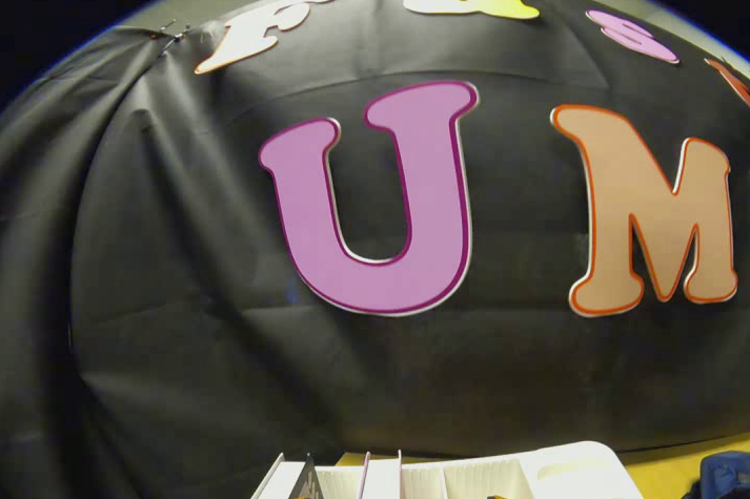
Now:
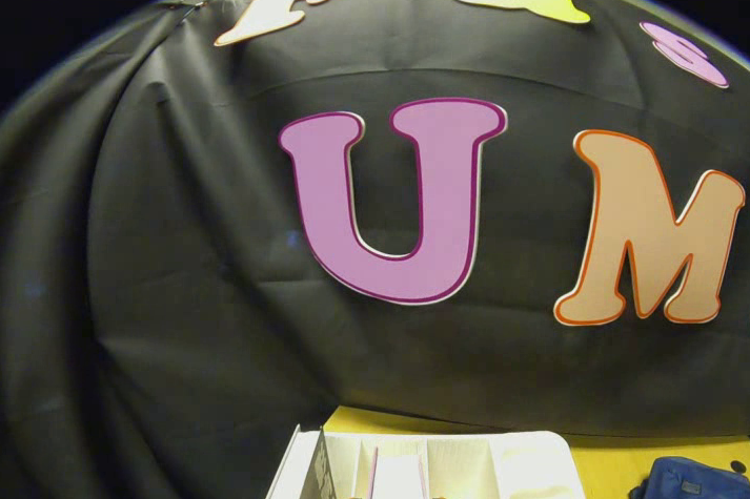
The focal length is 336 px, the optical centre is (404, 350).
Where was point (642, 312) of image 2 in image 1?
[662, 294]
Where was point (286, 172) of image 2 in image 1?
[267, 191]
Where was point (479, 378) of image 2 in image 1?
[497, 398]
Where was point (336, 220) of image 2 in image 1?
[319, 230]
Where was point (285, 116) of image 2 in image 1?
[264, 133]
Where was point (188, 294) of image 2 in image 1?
[172, 326]
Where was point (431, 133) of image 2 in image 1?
[407, 120]
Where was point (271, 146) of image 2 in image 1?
[252, 166]
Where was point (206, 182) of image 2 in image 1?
[188, 207]
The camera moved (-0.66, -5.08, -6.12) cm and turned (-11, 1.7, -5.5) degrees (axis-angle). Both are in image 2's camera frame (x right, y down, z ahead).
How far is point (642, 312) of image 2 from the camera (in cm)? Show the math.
Same point in image 1: (662, 294)
Lens distortion: too large to triangulate
Estimated depth: about 39.5 cm
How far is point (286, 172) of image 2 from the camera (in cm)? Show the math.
Same point in image 1: (267, 191)
Lens distortion: too large to triangulate
Estimated depth: about 35.6 cm
